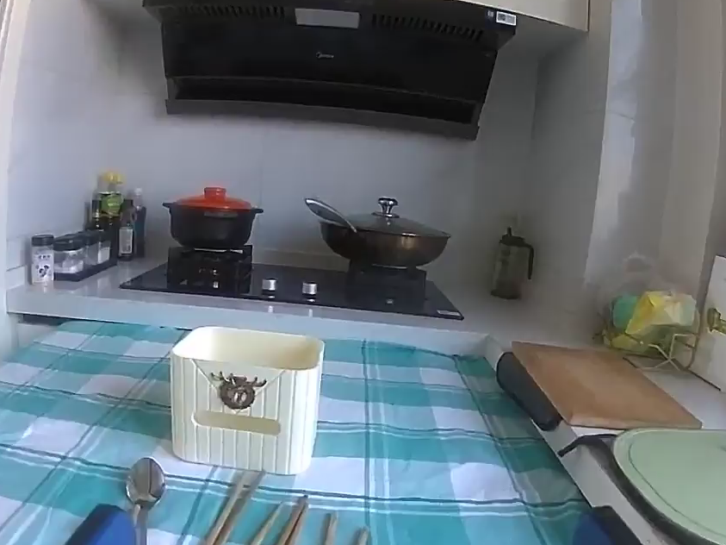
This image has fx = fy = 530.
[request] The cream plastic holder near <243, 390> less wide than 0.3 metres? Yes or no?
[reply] yes
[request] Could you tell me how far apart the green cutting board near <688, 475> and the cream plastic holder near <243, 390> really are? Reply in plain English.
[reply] roughly 0.494 metres
